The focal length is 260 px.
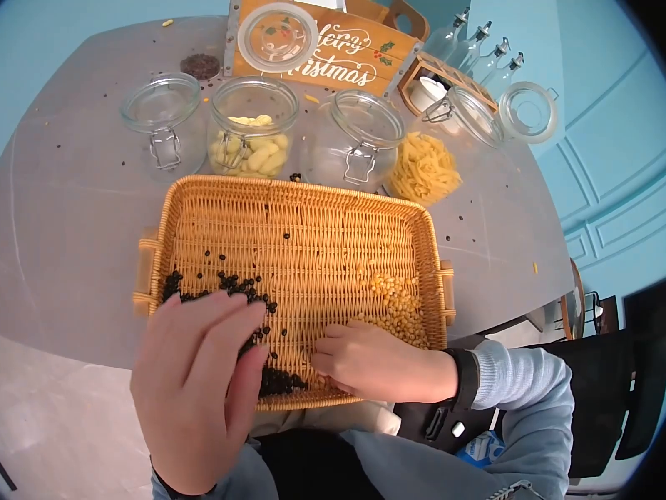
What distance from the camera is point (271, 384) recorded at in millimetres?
243

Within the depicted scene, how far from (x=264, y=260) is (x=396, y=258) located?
0.185 metres

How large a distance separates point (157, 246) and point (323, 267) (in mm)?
195

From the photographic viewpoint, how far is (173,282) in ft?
0.794

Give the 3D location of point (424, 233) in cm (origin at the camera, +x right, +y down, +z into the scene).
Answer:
(13.6, -2.5, 36.3)

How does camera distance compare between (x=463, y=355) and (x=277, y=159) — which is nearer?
(x=463, y=355)

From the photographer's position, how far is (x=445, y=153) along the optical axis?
1.156ft

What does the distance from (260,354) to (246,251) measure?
0.190 meters

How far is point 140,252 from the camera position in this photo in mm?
197

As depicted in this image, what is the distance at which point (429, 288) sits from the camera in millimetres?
342

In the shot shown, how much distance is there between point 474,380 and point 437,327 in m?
0.132

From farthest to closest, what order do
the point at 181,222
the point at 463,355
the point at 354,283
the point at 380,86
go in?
the point at 380,86, the point at 354,283, the point at 181,222, the point at 463,355

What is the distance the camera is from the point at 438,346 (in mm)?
309

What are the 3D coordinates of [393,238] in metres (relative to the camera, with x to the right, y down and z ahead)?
(0.090, -0.017, 0.373)

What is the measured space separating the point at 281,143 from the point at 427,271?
10.43 inches

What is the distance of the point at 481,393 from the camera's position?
0.189m

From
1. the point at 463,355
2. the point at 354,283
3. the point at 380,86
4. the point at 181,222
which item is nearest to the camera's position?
the point at 463,355

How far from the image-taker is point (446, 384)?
19.0 centimetres

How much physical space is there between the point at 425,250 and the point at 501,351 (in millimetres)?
187

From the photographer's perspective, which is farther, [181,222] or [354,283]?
[354,283]

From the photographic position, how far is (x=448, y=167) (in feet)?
1.133

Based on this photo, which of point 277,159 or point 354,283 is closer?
point 277,159

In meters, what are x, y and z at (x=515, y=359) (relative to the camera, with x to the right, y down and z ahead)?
(0.199, 0.115, 0.204)
